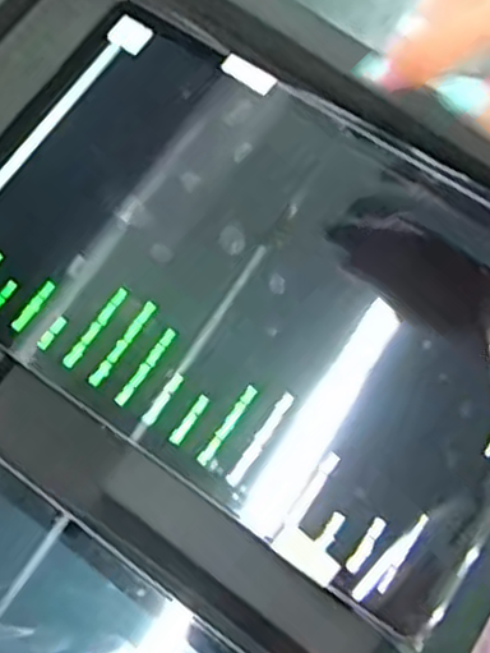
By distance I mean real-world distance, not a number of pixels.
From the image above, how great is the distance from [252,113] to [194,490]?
16.4cm

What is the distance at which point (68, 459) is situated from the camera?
348 mm

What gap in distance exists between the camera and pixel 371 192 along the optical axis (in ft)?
1.252

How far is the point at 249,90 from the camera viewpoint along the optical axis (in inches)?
15.61

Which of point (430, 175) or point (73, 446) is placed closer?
point (73, 446)

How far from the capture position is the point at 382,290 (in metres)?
0.371

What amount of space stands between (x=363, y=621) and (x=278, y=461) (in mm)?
63

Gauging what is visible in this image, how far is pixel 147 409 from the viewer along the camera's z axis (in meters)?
0.354

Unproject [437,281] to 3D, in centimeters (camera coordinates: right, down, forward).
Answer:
(7.8, -1.9, 37.2)

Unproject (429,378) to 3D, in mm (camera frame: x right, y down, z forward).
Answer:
(72, 20, 362)

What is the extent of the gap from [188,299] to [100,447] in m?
0.069

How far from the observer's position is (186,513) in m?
0.343

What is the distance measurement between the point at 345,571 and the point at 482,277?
5.07 inches

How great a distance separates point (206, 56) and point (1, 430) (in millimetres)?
187

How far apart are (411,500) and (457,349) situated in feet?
0.202

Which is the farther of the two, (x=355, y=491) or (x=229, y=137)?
(x=229, y=137)

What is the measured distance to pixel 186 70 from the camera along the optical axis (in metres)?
0.399

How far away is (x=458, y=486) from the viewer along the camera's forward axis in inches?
13.76

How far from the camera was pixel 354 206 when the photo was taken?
38.0 centimetres

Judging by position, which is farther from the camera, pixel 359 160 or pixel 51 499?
pixel 359 160

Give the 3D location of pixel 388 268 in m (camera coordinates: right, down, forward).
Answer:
(0.058, -0.024, 0.372)
